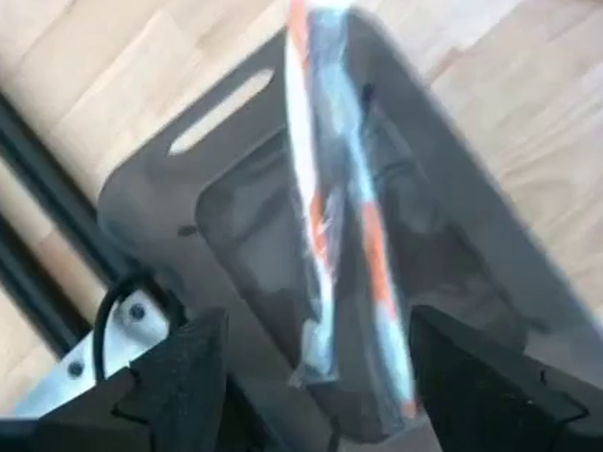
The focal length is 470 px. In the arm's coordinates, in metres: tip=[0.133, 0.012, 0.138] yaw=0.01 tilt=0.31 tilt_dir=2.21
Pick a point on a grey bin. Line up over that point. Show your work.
Grey bin: at (241, 222)
Going straight down, the gripper lands at: (342, 249)
Error right in the picture ≈ -0.058 m
Error up in the picture ≈ 0.014 m
Picture right, in the arm's axes = (cos(yaw), sin(yaw)) = (cos(0.01), sin(0.01)) = (1.000, 0.010)
Picture up, in the arm's axes = (-sin(yaw), cos(yaw)) = (-0.010, 1.000)
Move = error right × picture right + error up × picture up = -0.058 × (1.000, 0.010) + 0.014 × (-0.010, 1.000) = (-0.058, 0.013) m
New position = tip + move = (0.133, 0.012) + (-0.058, 0.013) = (0.075, 0.025) m
Distance to move = √((-0.058)² + 0.013²) = 0.059 m
Already lined up (within 0.02 m)? 0.059 ≥ 0.02, so no
